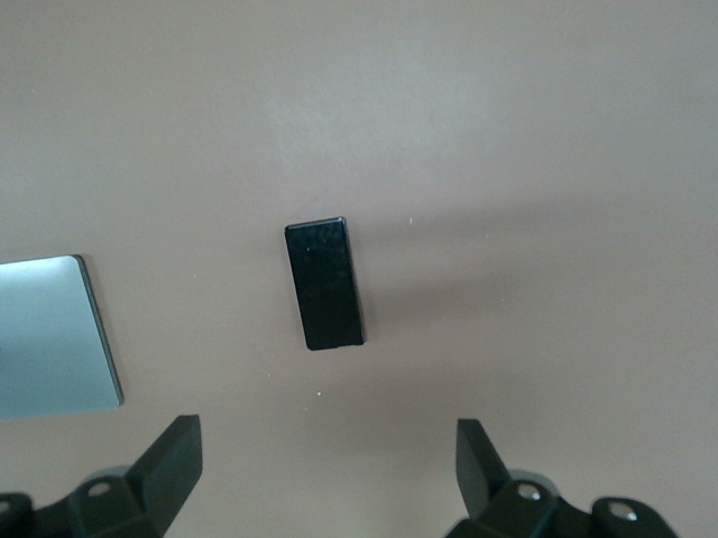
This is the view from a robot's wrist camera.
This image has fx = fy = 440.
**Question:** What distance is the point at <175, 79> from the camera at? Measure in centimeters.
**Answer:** 48.9 cm

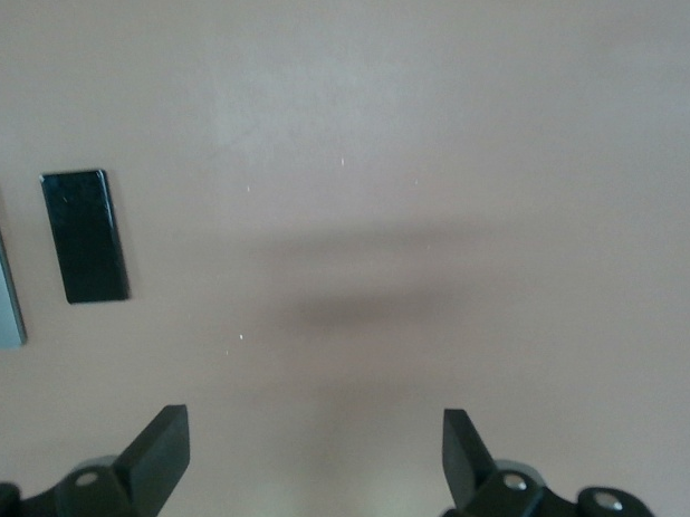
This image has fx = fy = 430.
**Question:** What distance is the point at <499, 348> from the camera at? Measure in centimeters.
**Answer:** 55.9 cm

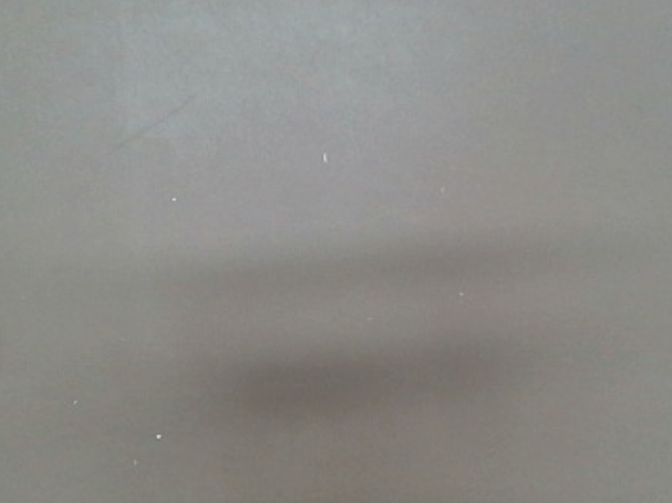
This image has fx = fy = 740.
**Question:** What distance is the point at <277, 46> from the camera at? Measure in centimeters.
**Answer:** 52.6 cm

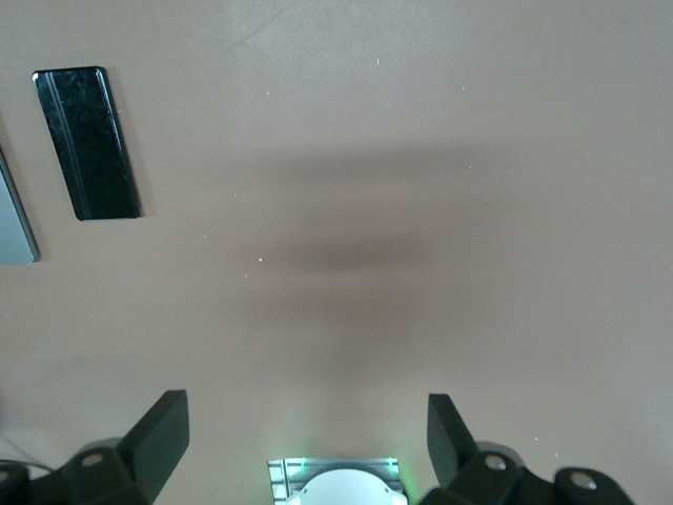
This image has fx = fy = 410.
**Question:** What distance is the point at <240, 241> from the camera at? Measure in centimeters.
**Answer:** 47.8 cm

